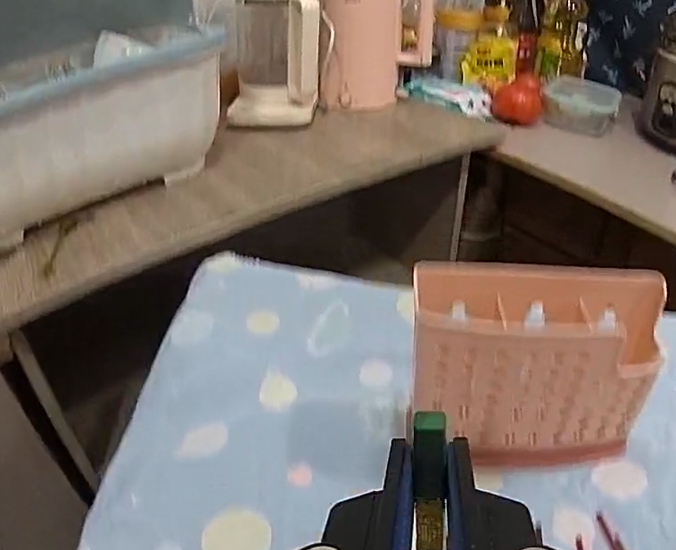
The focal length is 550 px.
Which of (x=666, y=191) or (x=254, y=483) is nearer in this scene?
(x=254, y=483)

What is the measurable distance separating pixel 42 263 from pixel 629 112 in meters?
1.196

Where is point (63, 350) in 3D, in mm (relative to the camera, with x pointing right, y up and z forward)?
(-453, -113, 815)

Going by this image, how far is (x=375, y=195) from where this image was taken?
113.9 centimetres

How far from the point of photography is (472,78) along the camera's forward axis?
1.051 meters

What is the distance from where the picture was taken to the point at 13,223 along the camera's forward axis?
56.9cm

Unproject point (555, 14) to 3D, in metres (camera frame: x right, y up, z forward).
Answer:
(0.444, 0.572, 1.026)

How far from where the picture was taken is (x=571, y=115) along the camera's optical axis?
0.936m

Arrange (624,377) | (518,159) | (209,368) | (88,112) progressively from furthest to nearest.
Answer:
1. (518,159)
2. (88,112)
3. (209,368)
4. (624,377)

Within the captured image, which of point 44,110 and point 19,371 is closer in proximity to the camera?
point 44,110

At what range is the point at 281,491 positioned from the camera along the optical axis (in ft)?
1.287

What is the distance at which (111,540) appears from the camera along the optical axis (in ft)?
1.160

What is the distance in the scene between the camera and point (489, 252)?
112.2 centimetres

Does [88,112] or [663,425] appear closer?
[663,425]

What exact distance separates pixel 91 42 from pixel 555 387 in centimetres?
74.6

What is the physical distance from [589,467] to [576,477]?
1.6cm

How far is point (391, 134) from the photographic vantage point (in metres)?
0.841

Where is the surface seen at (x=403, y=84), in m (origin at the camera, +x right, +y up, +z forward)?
(0.121, 0.380, 1.046)

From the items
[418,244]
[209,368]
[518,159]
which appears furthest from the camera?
[418,244]

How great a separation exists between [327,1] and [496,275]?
0.673 meters

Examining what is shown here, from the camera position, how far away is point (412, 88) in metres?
1.032

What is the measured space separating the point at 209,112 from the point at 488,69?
627mm

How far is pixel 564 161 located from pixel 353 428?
0.627 metres
